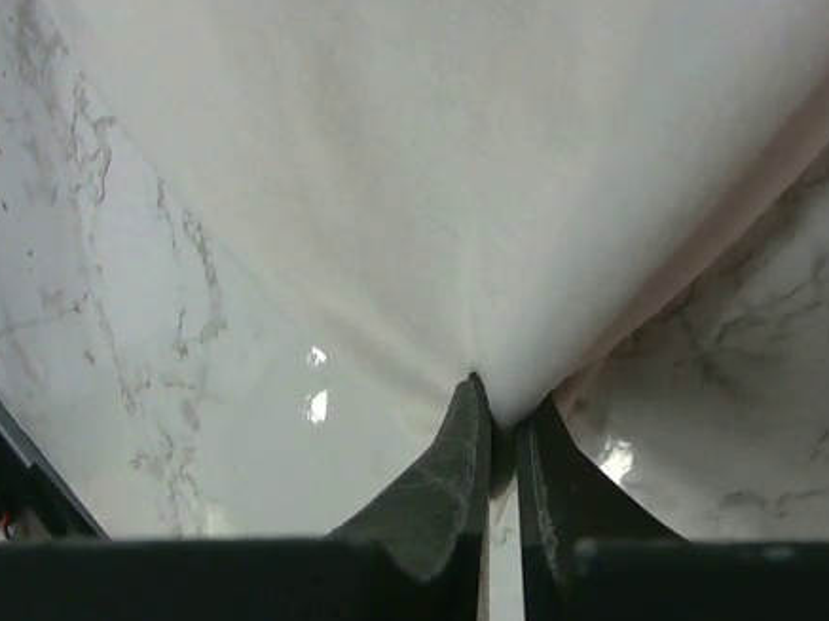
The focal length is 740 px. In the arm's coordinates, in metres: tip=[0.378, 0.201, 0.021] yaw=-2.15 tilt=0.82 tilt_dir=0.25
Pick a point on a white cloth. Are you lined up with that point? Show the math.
White cloth: at (477, 90)
Where the gripper would land if lowered vertically: (543, 382)
Offset right in the picture ≈ -0.009 m
Offset up in the picture ≈ 0.060 m
Picture right, in the arm's axes = (cos(yaw), sin(yaw)) = (cos(-2.15), sin(-2.15)) = (-0.547, -0.837)
Picture up, in the arm's axes = (-sin(yaw), cos(yaw)) = (0.837, -0.547)
Move = offset right * picture right + offset up * picture up = -0.009 * (-0.547, -0.837) + 0.060 * (0.837, -0.547) = (0.055, -0.025) m
Target = tip + move = (0.378, 0.201) + (0.055, -0.025) = (0.433, 0.176) m
Distance to move = sqrt(0.055^2 + (-0.025)^2) = 0.060 m
Lined up (within 0.02 m)? 0.060 >= 0.02, so no
